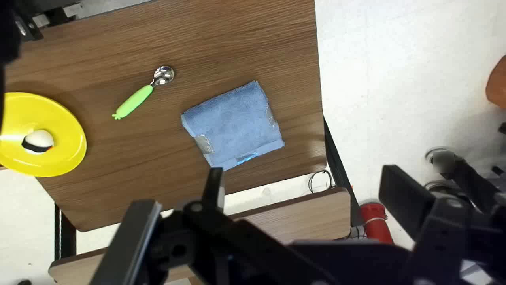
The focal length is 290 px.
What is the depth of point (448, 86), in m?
1.391
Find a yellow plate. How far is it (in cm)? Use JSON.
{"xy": [34, 113], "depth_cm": 53.6}
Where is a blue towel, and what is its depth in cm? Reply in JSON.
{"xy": [231, 125], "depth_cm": 58.8}
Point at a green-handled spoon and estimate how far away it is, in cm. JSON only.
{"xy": [164, 72], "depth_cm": 52.7}
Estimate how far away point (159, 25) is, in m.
0.492
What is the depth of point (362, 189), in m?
1.691
